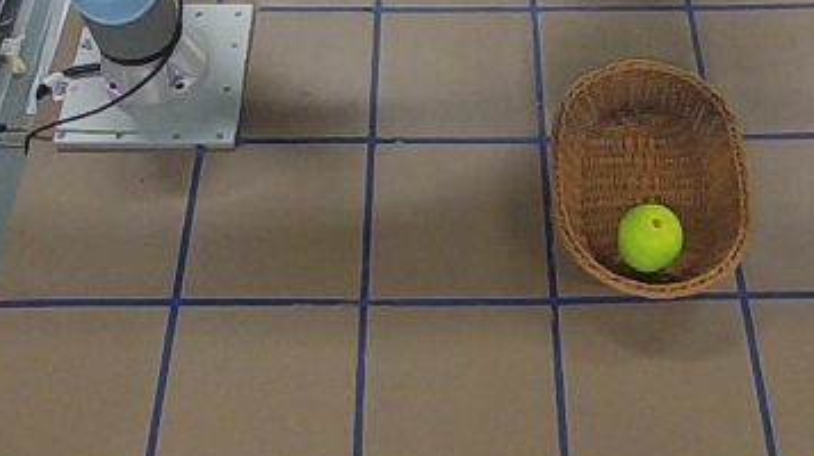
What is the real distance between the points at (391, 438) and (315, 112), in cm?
47.6
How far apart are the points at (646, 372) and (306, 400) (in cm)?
40.8
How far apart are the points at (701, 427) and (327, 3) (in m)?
0.810
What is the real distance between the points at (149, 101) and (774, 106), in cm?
88.5
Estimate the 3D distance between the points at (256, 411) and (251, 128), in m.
0.401
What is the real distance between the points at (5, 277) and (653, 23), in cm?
97.2
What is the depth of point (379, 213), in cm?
112.4
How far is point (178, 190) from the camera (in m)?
1.145
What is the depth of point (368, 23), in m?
1.284
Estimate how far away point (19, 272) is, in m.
1.084
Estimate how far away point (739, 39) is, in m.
1.264
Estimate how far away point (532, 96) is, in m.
1.218
